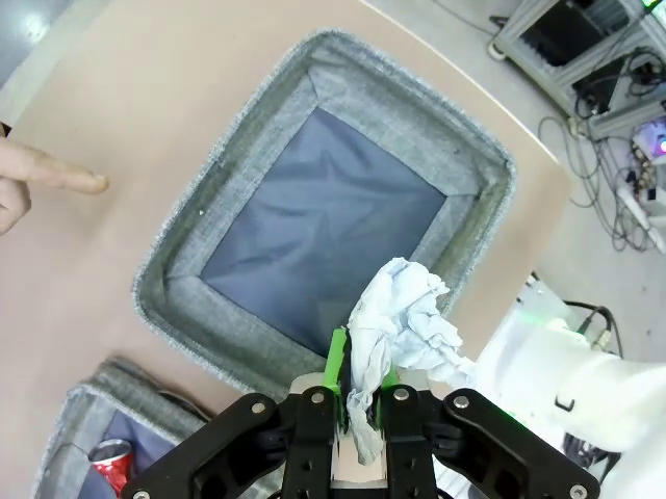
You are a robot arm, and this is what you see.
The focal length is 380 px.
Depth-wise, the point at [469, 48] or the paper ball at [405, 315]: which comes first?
paper ball at [405, 315]
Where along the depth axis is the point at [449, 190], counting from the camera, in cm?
36.5
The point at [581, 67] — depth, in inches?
41.6
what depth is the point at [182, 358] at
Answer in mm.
342
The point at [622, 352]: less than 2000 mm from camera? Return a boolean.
true
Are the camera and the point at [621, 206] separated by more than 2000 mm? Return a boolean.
false
